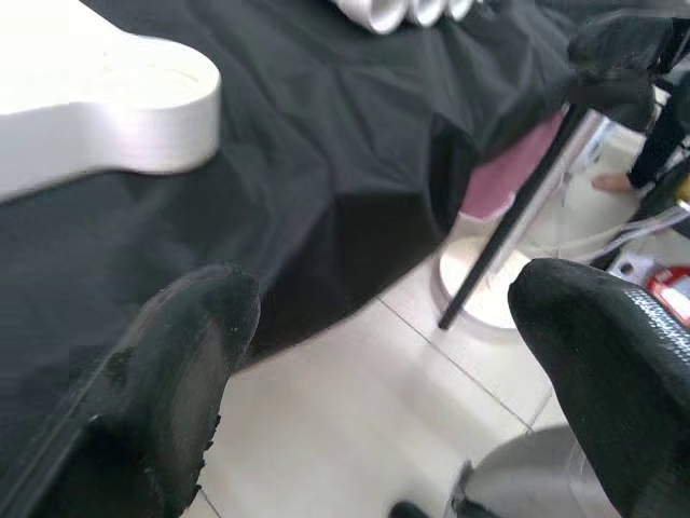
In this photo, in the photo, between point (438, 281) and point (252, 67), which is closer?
point (252, 67)

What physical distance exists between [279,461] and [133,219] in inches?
30.25

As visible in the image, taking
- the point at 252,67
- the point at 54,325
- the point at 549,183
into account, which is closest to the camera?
the point at 54,325

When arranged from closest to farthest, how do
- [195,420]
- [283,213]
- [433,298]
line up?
[195,420] < [283,213] < [433,298]

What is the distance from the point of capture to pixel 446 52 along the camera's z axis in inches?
14.45

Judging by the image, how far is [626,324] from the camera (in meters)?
0.068

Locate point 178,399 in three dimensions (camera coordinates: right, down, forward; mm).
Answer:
(-25, 21, 64)

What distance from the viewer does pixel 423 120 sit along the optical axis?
28.2cm

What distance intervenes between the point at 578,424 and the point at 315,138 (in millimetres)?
197

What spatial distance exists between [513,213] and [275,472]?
635mm

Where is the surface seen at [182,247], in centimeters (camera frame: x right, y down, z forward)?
(-6.4, -0.4, 16.8)

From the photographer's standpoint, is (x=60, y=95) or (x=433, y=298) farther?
(x=433, y=298)

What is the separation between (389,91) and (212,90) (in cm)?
14.0

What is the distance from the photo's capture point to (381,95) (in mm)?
288

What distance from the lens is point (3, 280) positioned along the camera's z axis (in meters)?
0.144

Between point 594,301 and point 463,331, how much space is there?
3.404 ft

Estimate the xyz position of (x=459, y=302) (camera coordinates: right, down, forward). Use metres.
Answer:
(0.231, 0.094, 0.926)

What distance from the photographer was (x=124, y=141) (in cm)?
17.4

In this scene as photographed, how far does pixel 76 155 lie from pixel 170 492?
0.150 metres

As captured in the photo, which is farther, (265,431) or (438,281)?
(438,281)

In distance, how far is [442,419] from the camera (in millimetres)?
917

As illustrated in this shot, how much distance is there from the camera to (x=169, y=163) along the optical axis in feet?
0.631

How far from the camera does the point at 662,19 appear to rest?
0.208 m
